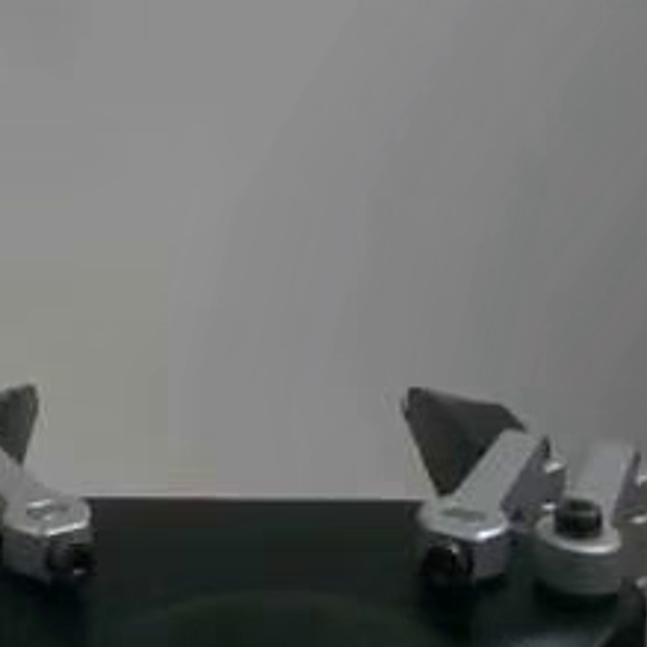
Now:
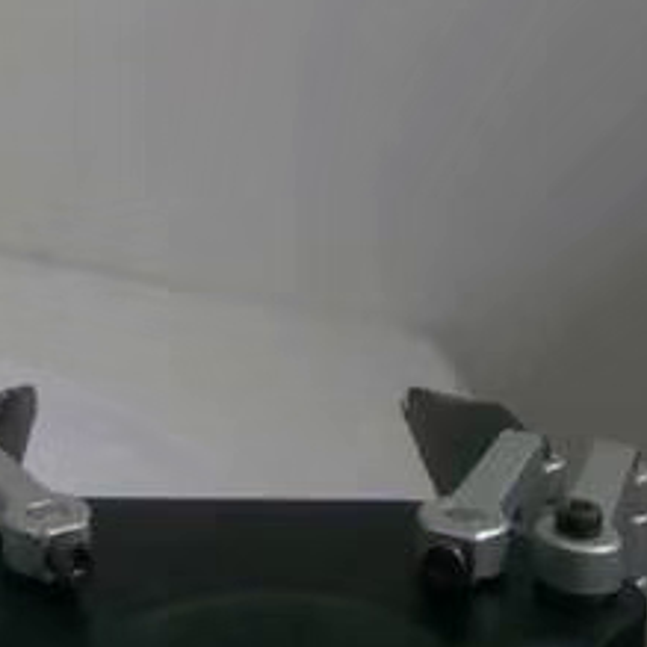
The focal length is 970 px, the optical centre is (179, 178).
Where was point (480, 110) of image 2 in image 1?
[536, 345]
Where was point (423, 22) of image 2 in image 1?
[462, 277]
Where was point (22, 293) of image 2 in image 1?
hidden
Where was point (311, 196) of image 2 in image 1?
[399, 461]
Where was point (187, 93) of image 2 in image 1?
[260, 390]
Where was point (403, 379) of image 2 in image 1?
hidden
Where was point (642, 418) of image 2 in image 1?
out of view
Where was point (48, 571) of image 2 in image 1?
on the gripper
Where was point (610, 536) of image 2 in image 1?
on the gripper
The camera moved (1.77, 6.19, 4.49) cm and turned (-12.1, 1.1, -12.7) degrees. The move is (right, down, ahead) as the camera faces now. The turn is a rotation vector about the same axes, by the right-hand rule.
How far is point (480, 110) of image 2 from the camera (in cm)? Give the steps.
Match in image 1: (536, 345)
Lens distortion: small
Without the rotation = (536, 345) rotated by (12.1, -1.1, 12.7) degrees = (486, 210)
Parallax in y = 210 − 110 = 100 px
Pixels from centre = 210 − 178 = 32 px
Depth = (focal length × move down − pixels from centre × move ahead) ÷ parallax = (970 × 6.19 − 32 × 4.49) ÷ 100 = (6004.3 − 143.68) ÷ 100 = 5860.62 ÷ 100 = 58.6 cm
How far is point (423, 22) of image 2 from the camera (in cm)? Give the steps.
Match in image 1: (462, 277)
Lens distortion: small
Without the rotation = (462, 277) rotated by (12.1, -1.1, 12.7) degrees = (435, 130)
Parallax in y = 130 − 22 = 108 px
Pixels from centre = 130 − 178 = -48 px
Depth = (focal length × move down − pixels from centre × move ahead) ÷ parallax = (970 × 6.19 − (-48) × 4.49) ÷ 108 = (6004.3 − (-215.52)) ÷ 108 = 6219.82 ÷ 108 = 57.6 cm
